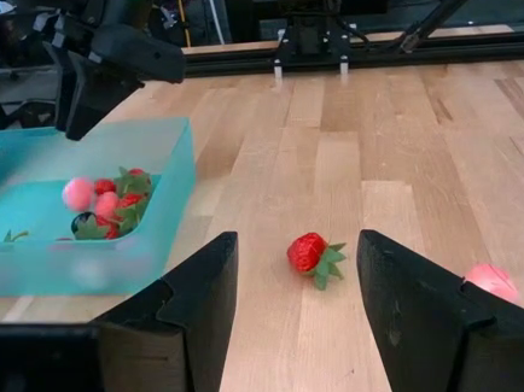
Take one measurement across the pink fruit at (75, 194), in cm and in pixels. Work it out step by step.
Physical size ≈ 2.8 cm
Edge pixels: (63, 194), (93, 194)
Size in pixels = 93 − 63 = 30 px
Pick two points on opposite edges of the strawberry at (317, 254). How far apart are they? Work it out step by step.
Physical size ≈ 4.3 cm
Edge pixels: (298, 238), (342, 276)
Size in pixels = √((342 − 298)² + (276 − 238)²) = 58 px
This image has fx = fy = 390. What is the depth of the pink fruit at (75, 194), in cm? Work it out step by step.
Depth = focal length × physical size ÷ size in pixels = 390 × 2.8 ÷ 30 = 36.4 cm
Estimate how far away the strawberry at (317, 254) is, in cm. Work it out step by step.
Depth = focal length × physical size ÷ size in pixels = 390 × 4.3 ÷ 58 = 28.9 cm
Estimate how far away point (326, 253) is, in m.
0.29
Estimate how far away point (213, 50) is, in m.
0.77
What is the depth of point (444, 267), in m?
0.30
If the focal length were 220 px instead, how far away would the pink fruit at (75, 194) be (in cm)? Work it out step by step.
Depth = focal length × physical size ÷ size in pixels = 220 × 2.8 ÷ 30 = 20.5 cm
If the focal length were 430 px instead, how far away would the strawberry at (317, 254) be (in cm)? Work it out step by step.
Depth = focal length × physical size ÷ size in pixels = 430 × 4.3 ÷ 58 = 31.9 cm
